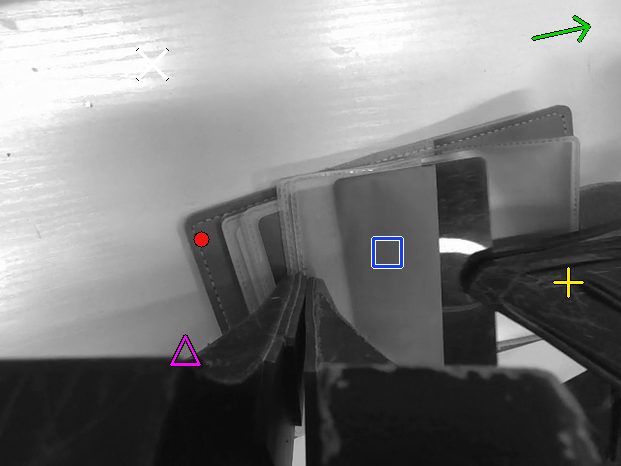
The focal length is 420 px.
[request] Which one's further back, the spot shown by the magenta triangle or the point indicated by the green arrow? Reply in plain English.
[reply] Measured from the camera, the farther of the spot shown by the magenta triangle and the point indicated by the green arrow is the point indicated by the green arrow.
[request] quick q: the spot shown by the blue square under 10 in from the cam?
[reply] Yes.
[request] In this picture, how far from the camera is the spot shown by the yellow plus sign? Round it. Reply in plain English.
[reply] The depth of the spot shown by the yellow plus sign is 6 in.
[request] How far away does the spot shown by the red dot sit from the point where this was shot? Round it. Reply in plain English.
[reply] The spot shown by the red dot lies at roughly 6 in from the camera.
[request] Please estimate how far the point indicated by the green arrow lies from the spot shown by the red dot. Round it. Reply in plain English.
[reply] Between the point indicated by the green arrow and the spot shown by the red dot, the distance is 8 in.
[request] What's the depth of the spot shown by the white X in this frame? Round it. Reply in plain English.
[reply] Along the camera's viewing axis, the spot shown by the white X is 5 in out.
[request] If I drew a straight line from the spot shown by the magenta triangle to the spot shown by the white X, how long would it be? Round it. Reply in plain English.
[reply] The Euclidean distance from the spot shown by the magenta triangle to the spot shown by the white X measures 4 in.
